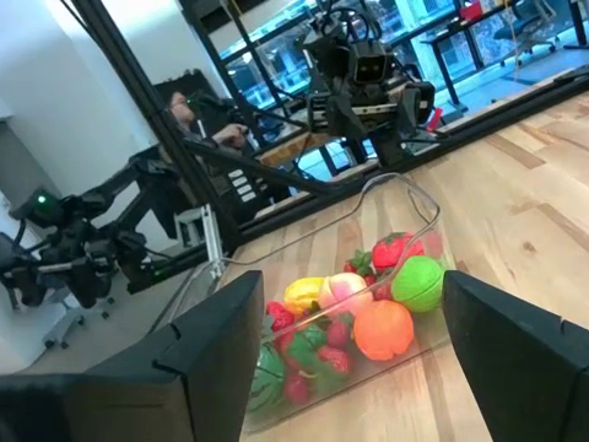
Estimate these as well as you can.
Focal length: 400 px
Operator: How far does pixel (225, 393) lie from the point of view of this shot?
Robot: About 75 mm from the camera.
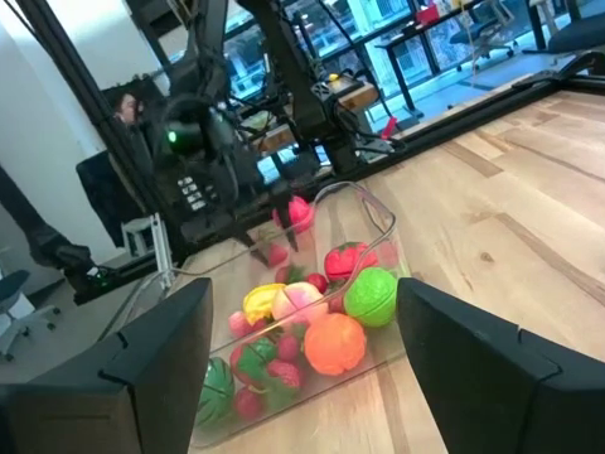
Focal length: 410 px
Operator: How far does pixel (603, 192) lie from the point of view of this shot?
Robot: About 410 mm from the camera.
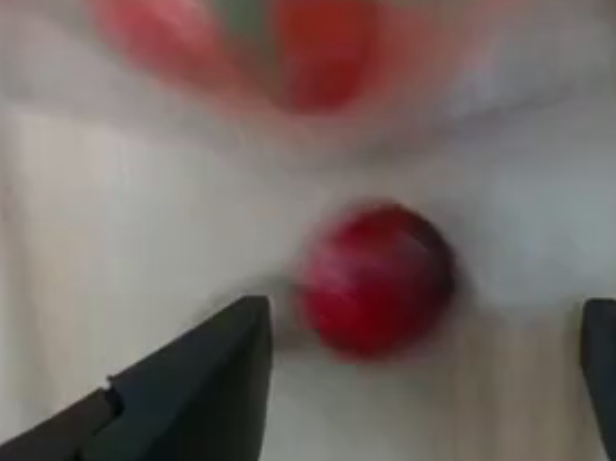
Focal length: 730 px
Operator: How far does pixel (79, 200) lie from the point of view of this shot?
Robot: About 118 mm from the camera.
